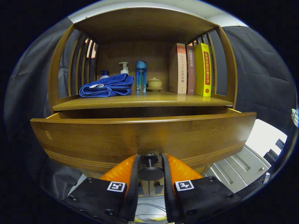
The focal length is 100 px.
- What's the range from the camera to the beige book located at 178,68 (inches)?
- Estimated at 15.1 inches.
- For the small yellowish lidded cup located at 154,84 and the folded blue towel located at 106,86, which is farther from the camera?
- The small yellowish lidded cup is deeper.
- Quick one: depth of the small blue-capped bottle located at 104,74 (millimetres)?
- Depth: 474 millimetres.
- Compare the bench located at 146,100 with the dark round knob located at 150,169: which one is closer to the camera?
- The nearer one is the dark round knob.
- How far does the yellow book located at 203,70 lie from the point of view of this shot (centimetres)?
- Close to 33.5 centimetres.
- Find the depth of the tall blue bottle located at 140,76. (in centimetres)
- Its depth is about 48.9 centimetres.
